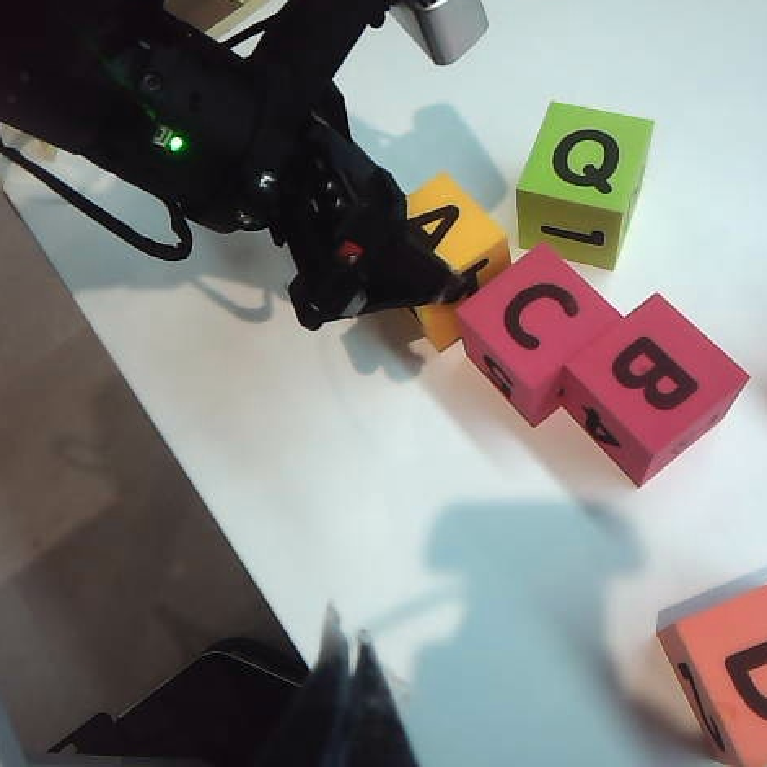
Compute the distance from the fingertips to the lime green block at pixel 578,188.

0.281m

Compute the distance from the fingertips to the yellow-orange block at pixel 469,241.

0.257m

